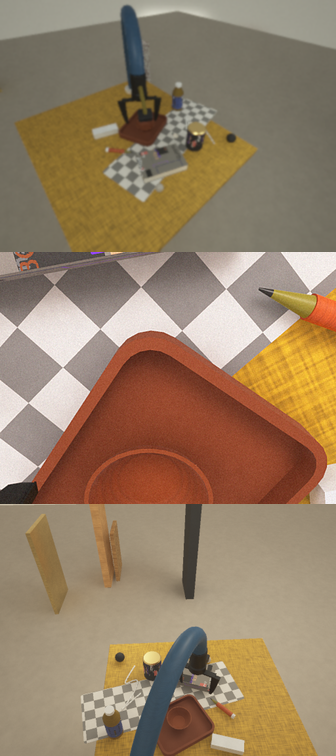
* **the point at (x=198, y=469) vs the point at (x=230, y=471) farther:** the point at (x=230, y=471)
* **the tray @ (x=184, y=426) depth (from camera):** 0.212 meters
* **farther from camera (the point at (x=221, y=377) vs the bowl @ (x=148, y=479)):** the bowl @ (x=148, y=479)
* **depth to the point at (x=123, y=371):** 0.197 meters
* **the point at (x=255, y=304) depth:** 0.187 meters
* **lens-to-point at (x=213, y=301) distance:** 0.185 meters
